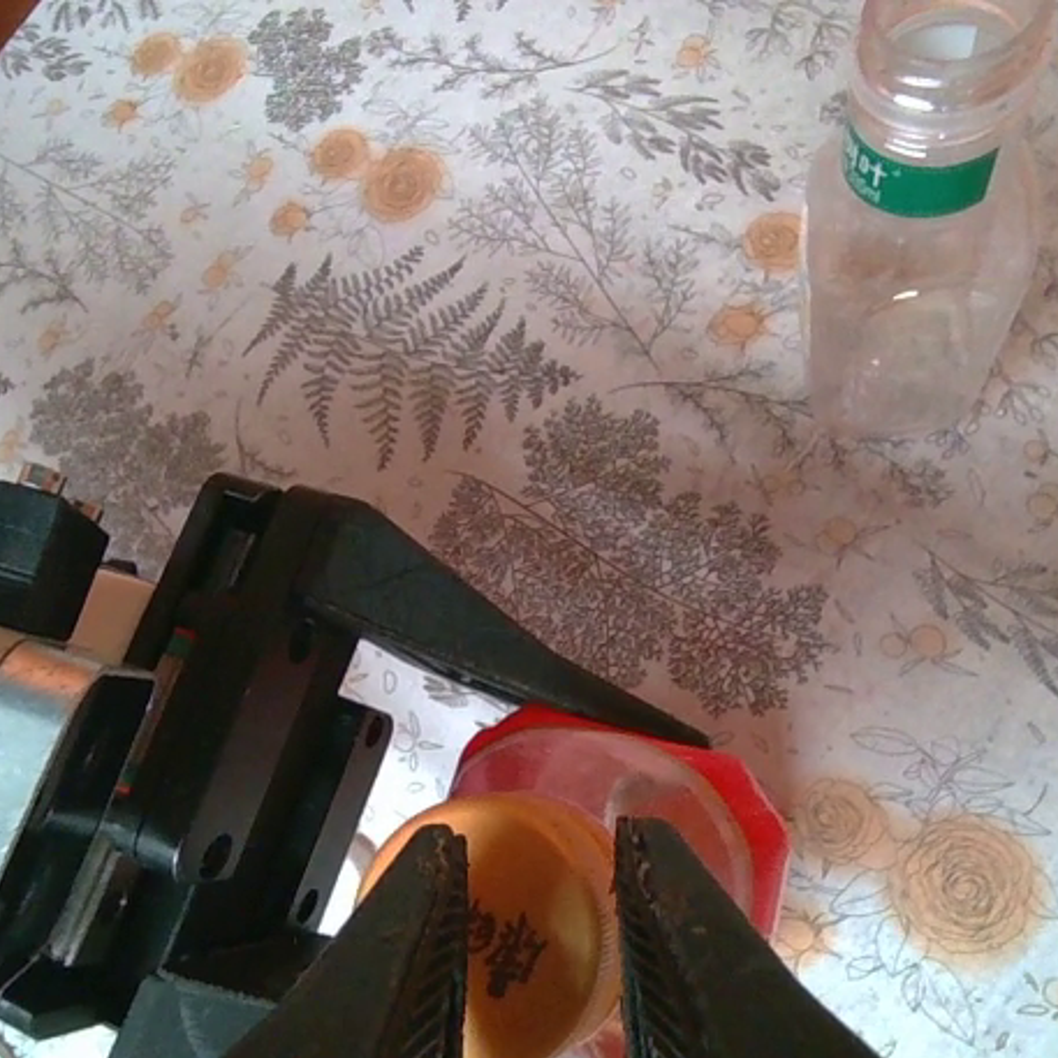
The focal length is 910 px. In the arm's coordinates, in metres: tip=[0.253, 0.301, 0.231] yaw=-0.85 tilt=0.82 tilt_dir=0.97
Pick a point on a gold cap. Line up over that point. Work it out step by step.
Gold cap: pixel (529, 954)
Spot straight below the gripper: (548, 865)
Gap right in the image ≈ -0.002 m
Gap up in the image ≈ -0.009 m
Image right, in the arm's axes = (cos(yaw), sin(yaw)) = (cos(-0.85), sin(-0.85)) = (0.660, -0.751)
Image up, in the arm's axes = (-sin(yaw), cos(yaw)) = (0.751, 0.660)
Move = gap right · image right + gap up · image up = -0.002 · (0.660, -0.751) + (-0.009) · (0.751, 0.660) = (-0.008, -0.004) m
Target = tip + move = (0.253, 0.301) + (-0.008, -0.004) = (0.245, 0.297) m
Distance to move = √((-0.008)² + (-0.004)²) = 0.009 m
Lined up before moving (within 0.02 m)? 0.009 < 0.02, so yes
